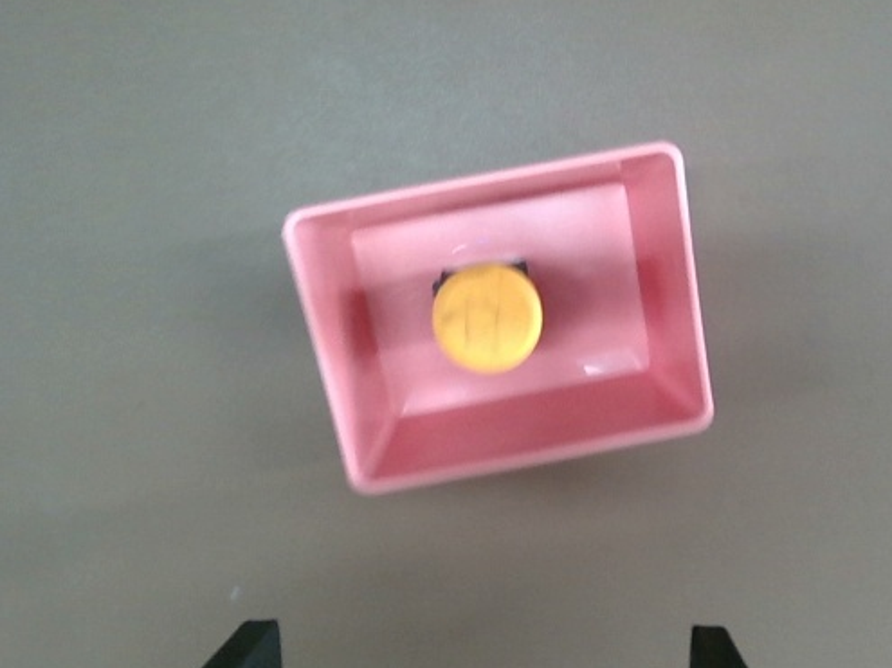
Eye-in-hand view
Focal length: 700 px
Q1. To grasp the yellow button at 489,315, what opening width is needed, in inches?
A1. Maybe 1.5 in.

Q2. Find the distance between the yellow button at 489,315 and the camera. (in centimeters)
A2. About 24.7 cm.

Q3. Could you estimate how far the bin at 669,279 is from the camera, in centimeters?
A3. Somewhere near 28.6 cm.

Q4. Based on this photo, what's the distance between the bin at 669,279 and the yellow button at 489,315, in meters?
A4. It comes to 0.084 m.

